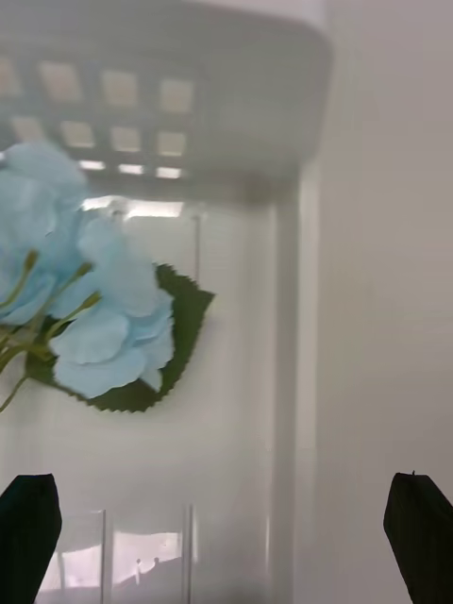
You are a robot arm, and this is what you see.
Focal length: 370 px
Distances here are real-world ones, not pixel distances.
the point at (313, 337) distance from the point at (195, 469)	4.4 inches
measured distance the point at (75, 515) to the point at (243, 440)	4.3 inches
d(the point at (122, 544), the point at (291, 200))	9.3 inches
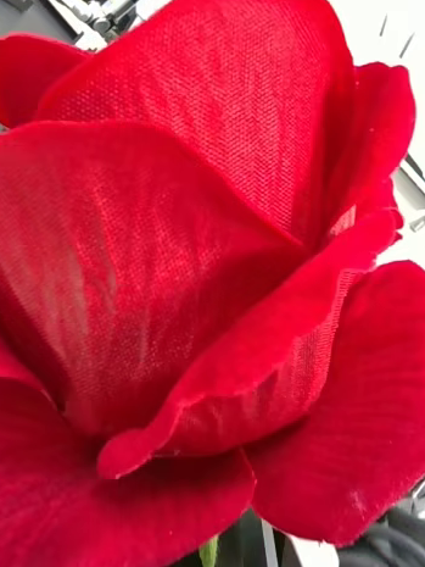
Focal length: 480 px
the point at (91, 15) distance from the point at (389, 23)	153.6 inches
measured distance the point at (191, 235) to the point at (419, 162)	223.4 inches
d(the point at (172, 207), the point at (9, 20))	187.8 inches
